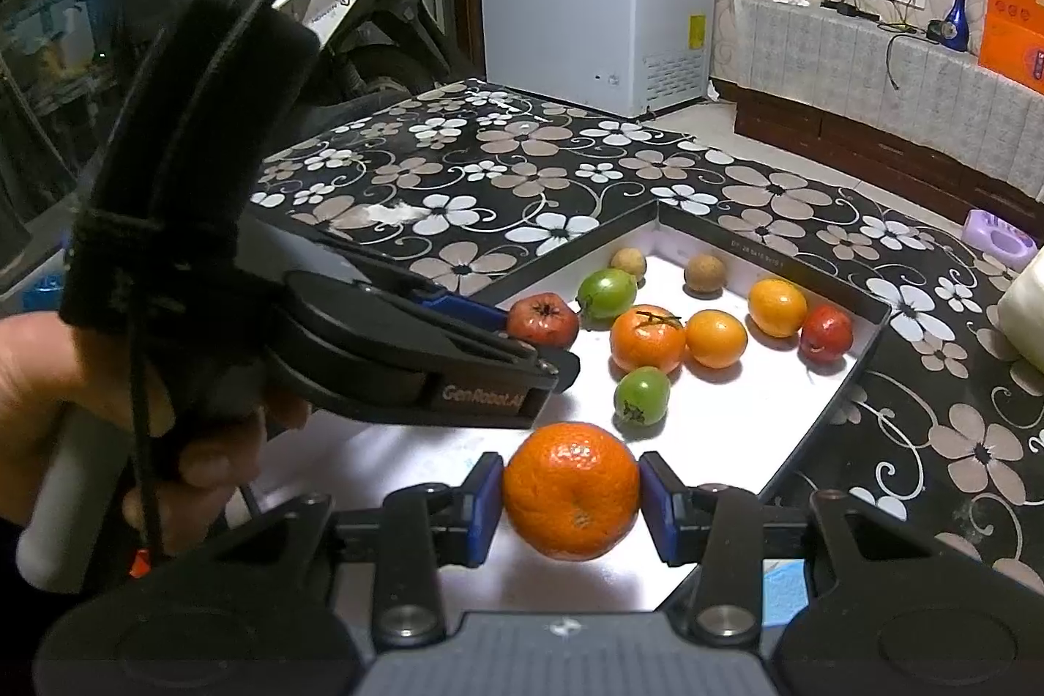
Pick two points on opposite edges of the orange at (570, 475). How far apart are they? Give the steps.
Physical span ~ 3.7 cm
Opposite edges: (570, 423), (570, 560)
Span in the image = 560 - 423 = 137 px
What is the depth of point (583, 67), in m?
1.846
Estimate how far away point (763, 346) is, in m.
0.303
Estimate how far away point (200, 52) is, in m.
0.073
